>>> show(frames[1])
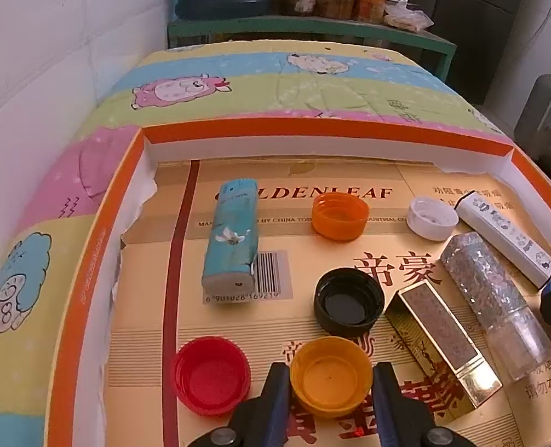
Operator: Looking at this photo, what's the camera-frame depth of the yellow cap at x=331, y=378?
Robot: Approx. 116 mm.
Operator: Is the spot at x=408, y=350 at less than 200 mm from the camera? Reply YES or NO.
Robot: YES.
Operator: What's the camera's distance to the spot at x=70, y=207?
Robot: Approx. 208 mm.
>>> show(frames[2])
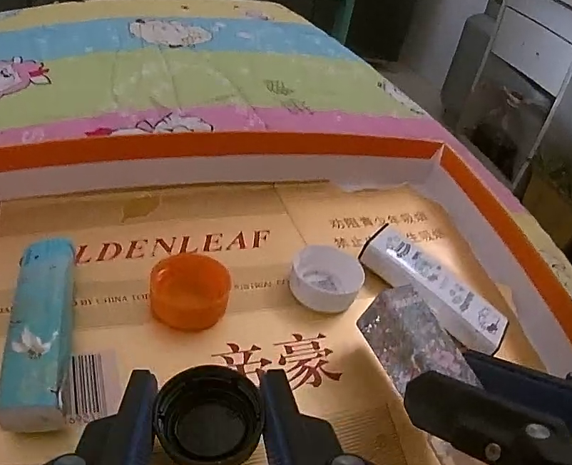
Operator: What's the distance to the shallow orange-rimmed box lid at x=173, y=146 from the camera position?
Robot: Approx. 205 mm.
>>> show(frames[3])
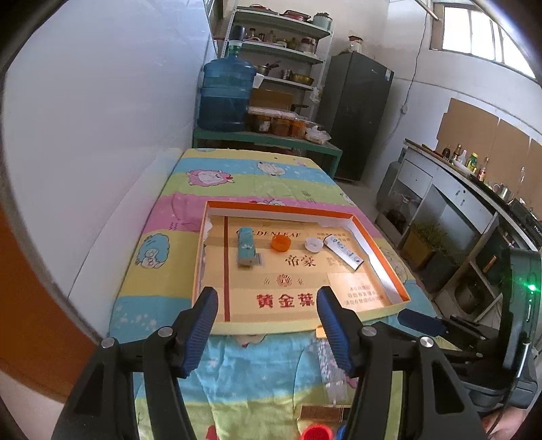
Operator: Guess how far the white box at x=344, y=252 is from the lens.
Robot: Approx. 336 mm.
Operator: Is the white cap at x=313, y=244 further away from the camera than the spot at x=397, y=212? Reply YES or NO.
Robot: NO.
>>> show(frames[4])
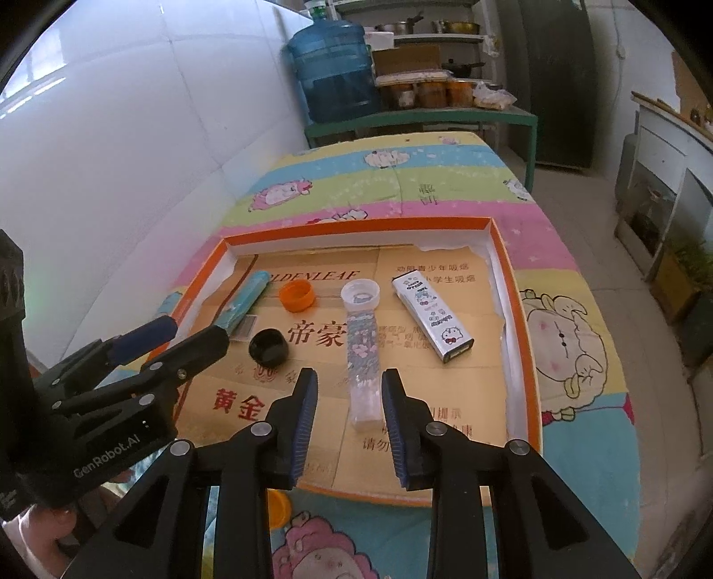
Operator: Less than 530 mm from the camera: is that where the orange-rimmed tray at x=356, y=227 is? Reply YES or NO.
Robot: YES.
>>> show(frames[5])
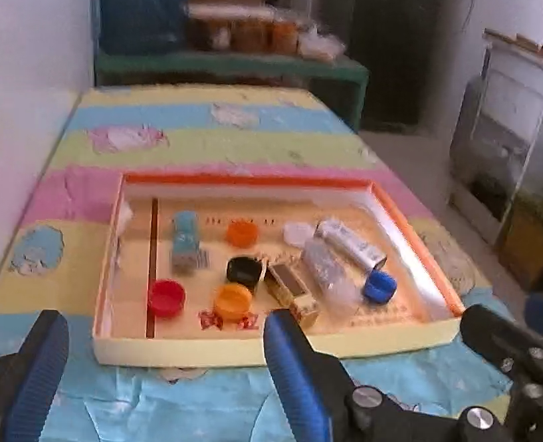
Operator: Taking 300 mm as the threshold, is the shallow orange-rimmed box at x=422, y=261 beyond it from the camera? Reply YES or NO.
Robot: YES.
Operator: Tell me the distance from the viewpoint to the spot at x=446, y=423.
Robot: Approx. 81 mm.
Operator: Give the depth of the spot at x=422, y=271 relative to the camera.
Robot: Approx. 390 mm.
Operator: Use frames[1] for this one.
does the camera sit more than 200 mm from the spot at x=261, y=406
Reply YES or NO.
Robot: NO.
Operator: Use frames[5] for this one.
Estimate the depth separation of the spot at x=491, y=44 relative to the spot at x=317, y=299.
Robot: Approx. 968 mm.
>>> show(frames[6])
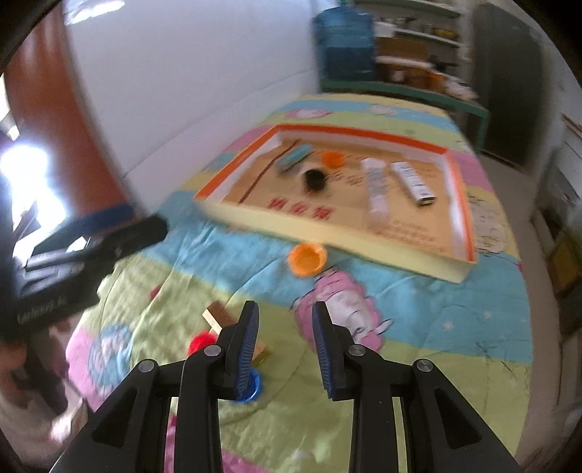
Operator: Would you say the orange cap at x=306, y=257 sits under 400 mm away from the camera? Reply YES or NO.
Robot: YES.
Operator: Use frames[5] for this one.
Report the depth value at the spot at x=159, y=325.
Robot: Approx. 299 mm.
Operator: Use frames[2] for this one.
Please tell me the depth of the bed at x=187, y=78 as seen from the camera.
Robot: Approx. 333 mm.
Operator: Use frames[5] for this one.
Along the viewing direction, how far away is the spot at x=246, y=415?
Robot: Approx. 253 mm.
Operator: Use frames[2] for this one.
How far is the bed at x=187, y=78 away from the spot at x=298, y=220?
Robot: Approx. 181 mm.
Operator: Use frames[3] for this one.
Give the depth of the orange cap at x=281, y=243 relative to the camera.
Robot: Approx. 324 mm.
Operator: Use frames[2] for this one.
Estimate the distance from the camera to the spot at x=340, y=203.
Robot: Approx. 242 mm.
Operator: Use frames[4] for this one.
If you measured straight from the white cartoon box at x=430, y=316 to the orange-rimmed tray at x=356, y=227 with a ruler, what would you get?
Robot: Approx. 124 mm.
